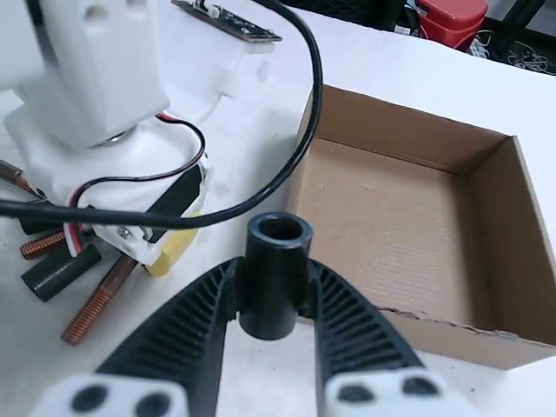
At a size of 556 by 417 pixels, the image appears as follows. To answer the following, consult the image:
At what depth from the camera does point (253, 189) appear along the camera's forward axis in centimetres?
26.0

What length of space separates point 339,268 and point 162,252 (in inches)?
4.43

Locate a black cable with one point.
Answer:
(312,130)

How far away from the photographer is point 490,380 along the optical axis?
222 mm

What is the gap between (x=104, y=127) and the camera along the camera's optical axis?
0.113 m

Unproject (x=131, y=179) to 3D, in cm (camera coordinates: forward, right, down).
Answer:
(13.2, -5.2, -1.0)

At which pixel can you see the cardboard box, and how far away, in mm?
[408,218], 272 mm

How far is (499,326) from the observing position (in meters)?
0.234

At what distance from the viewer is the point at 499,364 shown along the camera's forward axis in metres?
0.220

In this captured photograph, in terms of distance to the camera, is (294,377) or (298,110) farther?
(298,110)

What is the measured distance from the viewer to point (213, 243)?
0.761ft

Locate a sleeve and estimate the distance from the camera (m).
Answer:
(61,272), 0.191 m

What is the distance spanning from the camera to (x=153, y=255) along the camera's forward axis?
0.159m

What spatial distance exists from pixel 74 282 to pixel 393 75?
30.8cm

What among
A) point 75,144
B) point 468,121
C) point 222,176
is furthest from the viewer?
point 468,121

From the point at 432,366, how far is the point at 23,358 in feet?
0.673

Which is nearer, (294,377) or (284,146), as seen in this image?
(294,377)

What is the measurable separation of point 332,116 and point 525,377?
0.201 m

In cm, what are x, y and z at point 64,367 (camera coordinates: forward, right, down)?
(18.1, -10.3, 7.3)

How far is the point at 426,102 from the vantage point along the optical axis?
353 mm
